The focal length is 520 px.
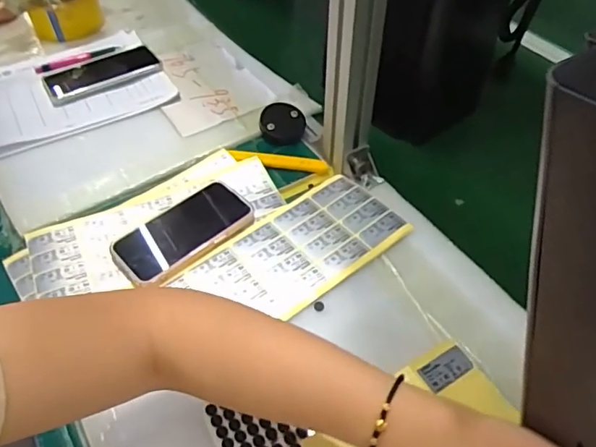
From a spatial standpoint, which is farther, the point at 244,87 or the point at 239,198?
the point at 244,87

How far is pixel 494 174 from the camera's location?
605 millimetres

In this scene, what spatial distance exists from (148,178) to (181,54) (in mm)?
271

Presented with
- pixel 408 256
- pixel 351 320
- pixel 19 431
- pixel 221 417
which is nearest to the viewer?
pixel 19 431

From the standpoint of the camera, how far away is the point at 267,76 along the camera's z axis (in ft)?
2.472

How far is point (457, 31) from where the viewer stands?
0.644 metres

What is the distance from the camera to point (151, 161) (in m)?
0.648

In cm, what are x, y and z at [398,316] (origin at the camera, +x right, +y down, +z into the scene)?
(9.5, 8.8, 49.2)

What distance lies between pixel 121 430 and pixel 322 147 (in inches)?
15.16

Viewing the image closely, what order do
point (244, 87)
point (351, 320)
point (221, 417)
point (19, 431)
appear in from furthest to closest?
point (244, 87), point (351, 320), point (221, 417), point (19, 431)

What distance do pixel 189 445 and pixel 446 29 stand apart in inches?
21.44

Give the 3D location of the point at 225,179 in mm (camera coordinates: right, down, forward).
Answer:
(-86, -52, 614)

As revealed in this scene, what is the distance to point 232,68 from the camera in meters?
0.776

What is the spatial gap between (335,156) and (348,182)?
42 millimetres

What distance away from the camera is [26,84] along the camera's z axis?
76.3 centimetres

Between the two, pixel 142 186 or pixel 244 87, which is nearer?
pixel 142 186

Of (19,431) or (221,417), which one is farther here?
(221,417)

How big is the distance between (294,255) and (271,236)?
3.8 centimetres

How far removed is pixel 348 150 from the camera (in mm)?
624

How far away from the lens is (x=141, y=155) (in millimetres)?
658

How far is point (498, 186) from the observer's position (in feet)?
1.954

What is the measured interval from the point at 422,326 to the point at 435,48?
37.1cm

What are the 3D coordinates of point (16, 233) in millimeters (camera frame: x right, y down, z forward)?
(-311, 12, 573)
